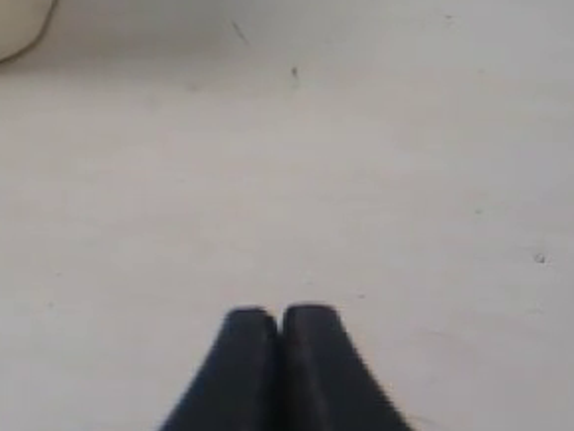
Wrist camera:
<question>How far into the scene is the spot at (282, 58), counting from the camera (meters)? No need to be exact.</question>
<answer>approximately 0.54 m</answer>
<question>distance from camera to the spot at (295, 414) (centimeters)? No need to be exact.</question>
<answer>approximately 9 cm</answer>
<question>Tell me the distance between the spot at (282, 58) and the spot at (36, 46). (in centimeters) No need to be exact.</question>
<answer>approximately 14 cm</answer>
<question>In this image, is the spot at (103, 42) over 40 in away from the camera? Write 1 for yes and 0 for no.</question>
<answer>0</answer>
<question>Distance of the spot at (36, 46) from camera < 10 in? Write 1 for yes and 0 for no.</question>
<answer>0</answer>
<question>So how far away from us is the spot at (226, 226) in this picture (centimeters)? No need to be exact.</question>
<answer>approximately 42 cm</answer>
